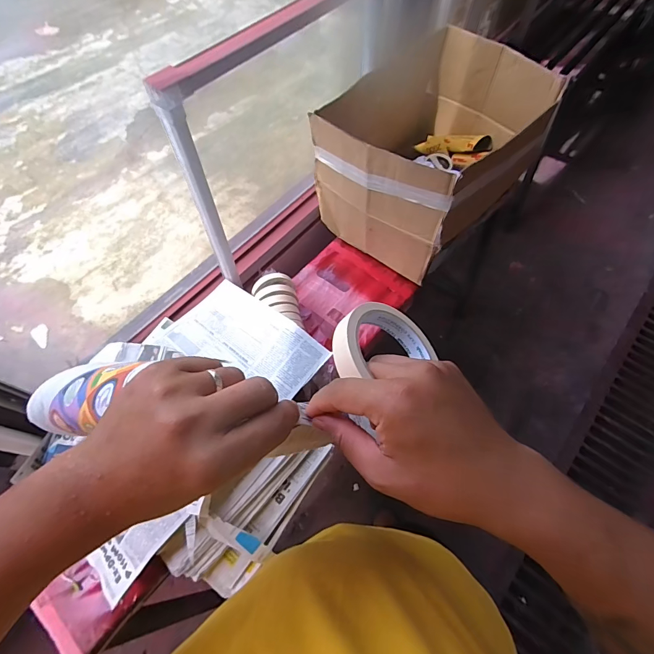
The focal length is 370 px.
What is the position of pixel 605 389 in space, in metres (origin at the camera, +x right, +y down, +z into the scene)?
(1.113, 0.248, 1.470)

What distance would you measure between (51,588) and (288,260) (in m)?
0.786

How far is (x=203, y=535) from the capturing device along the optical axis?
0.596m

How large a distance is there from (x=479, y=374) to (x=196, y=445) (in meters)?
1.544

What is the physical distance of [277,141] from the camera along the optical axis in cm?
227.8

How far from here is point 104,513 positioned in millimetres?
209

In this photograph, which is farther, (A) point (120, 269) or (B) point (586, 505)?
(A) point (120, 269)

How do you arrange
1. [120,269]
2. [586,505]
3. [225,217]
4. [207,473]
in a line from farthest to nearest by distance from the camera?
[225,217] > [120,269] > [586,505] > [207,473]

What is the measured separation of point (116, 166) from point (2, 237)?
710 millimetres

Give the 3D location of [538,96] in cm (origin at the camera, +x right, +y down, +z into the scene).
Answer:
(46.8, -51.1, 81.6)

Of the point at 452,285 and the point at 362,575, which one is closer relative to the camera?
the point at 362,575

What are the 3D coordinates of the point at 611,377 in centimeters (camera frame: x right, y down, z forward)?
(115.2, 20.7, 149.0)

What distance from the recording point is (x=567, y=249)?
1.831m

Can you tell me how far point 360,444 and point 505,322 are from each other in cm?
155.3

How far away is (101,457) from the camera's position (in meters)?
0.212

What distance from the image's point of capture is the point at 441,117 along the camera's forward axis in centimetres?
100.6

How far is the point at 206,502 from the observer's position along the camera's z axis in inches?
23.07

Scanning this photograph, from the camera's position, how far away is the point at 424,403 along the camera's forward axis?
0.691ft

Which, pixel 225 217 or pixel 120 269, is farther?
pixel 225 217

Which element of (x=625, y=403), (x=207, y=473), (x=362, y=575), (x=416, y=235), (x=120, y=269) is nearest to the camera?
(x=207, y=473)

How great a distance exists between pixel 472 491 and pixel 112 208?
2339 mm

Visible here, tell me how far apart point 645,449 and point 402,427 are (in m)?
1.612

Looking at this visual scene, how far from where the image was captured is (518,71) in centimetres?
82.6
